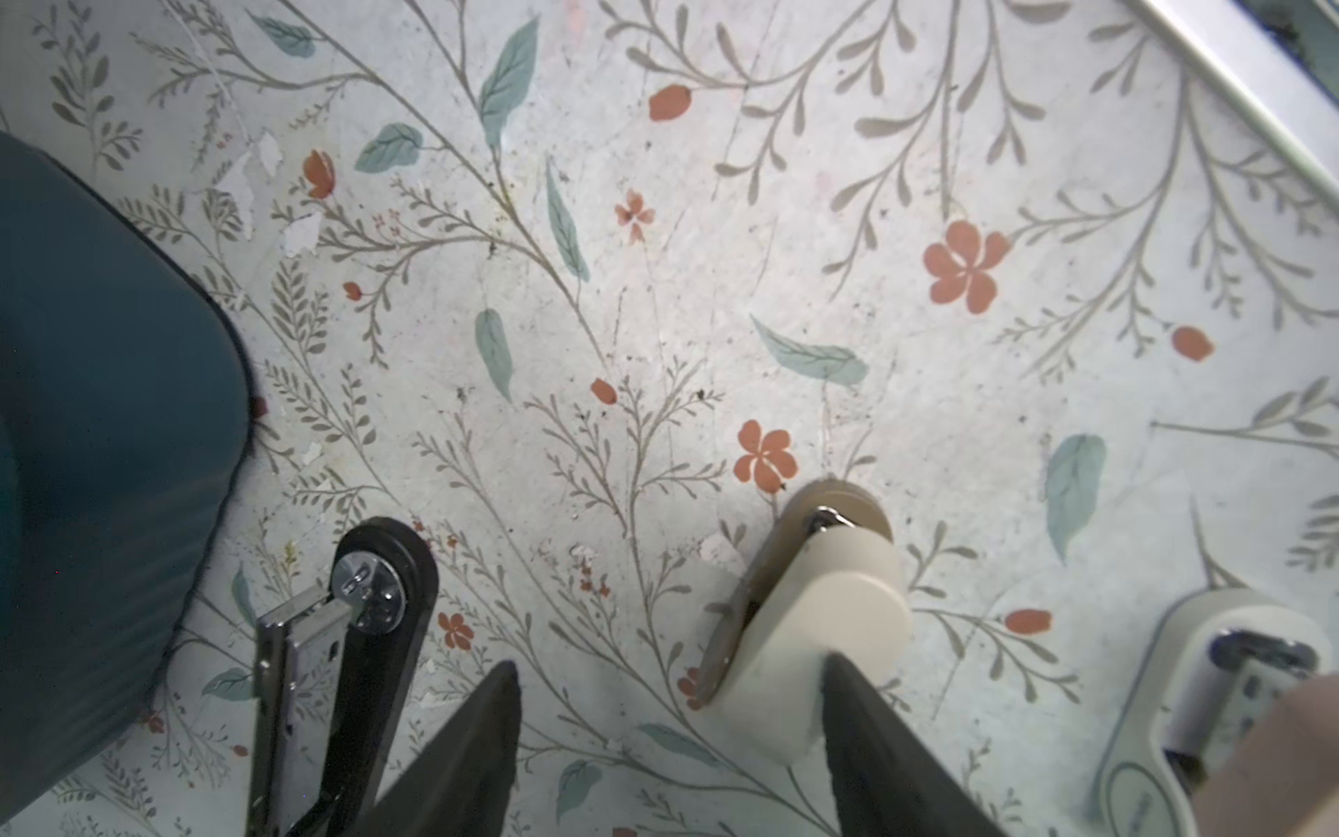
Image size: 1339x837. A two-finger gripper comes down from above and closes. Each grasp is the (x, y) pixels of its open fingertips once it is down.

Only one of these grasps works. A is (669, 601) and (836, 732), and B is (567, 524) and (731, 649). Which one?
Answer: A

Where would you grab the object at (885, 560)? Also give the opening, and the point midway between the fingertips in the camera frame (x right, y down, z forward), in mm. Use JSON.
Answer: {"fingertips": [[709, 713], [899, 474]], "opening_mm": 84, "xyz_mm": [33, 47, 125]}

